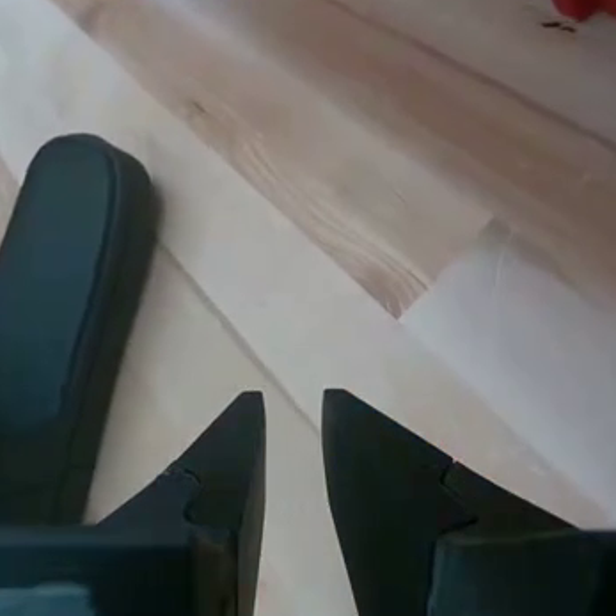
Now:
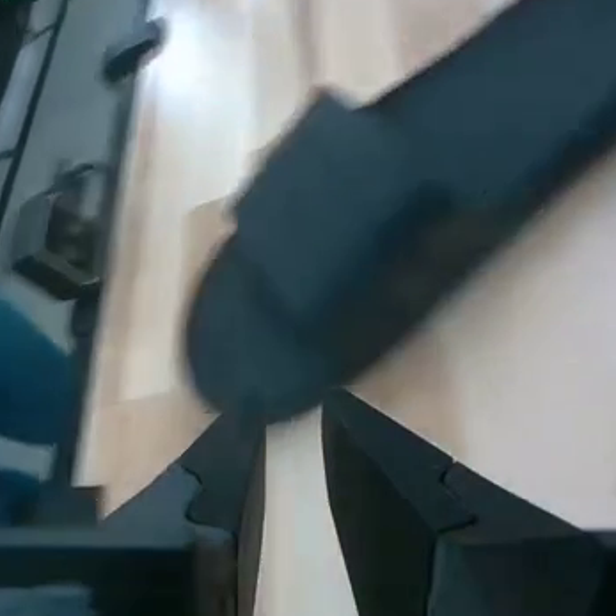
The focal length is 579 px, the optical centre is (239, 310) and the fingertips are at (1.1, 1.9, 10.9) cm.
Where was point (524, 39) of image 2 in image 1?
[32, 237]
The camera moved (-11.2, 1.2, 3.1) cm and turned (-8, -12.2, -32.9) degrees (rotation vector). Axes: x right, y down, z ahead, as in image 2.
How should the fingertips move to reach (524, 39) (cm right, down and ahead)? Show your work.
Same point in image 1: (32, 237)
Lens distortion: small
Without the rotation = (32, 237) rotated by (8, 12.2, 32.9) degrees = (246, 94)
Disparity in x = 246 - 524 = -278 px
Pixels from centre = 246 - 239 = 7 px
Depth = (focal length × move right - pixels from centre × move ahead) / disparity = (579 × (-11.2) - 7 × 3.1) / (-278) = (-6484.8 - 21.7) / (-278) = -6506.5 / (-278) = 23.4 cm
Right of the camera ≈ 11.7 cm
Down from the camera ≈ -11.1 cm
From the fingertips = (right, down, depth) - fingertips = (11.7, -11.1, 23.4) - (1.1, 1.9, 10.9) = (10.6, -13.0, 12.5) cm
If I closed now, would that point be between the fingertips? no
